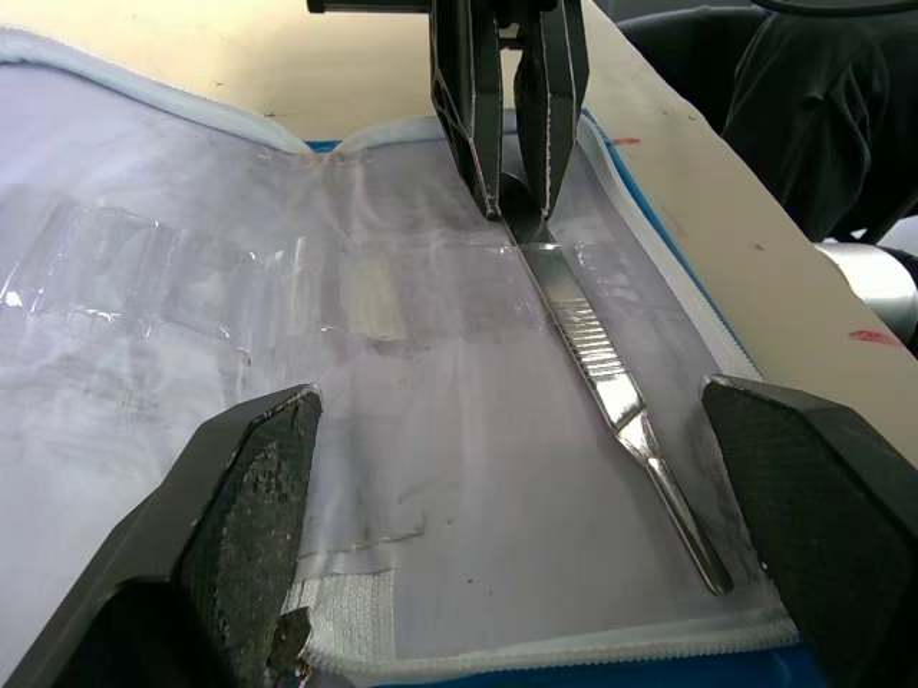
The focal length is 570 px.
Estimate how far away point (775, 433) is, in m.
0.076
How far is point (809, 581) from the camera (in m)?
0.069
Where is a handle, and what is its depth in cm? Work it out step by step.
Position in the image: (706, 558)
Edge pixels: (649, 458), (725, 593)
Apparent size = √((725 − 649)² + (593 − 458)²) = 155 px
Actual size ≈ 2.3 cm
Distance = focal length × actual size ÷ apparent size = 570 × 2.3 ÷ 155 = 8.5 cm
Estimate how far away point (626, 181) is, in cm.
15.1
